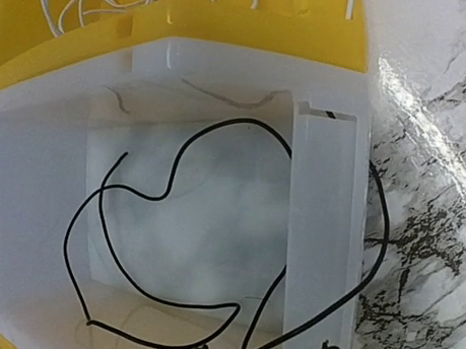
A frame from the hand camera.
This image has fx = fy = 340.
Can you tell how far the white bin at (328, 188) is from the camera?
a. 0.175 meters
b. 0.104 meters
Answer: b. 0.104 meters
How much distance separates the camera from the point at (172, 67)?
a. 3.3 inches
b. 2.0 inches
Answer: a. 3.3 inches
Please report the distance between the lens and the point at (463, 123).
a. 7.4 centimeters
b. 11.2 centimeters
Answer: b. 11.2 centimeters
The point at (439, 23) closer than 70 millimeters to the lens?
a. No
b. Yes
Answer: a. No
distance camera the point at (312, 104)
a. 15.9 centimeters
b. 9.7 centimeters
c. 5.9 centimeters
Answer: b. 9.7 centimeters
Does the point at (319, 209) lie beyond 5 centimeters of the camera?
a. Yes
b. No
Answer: a. Yes
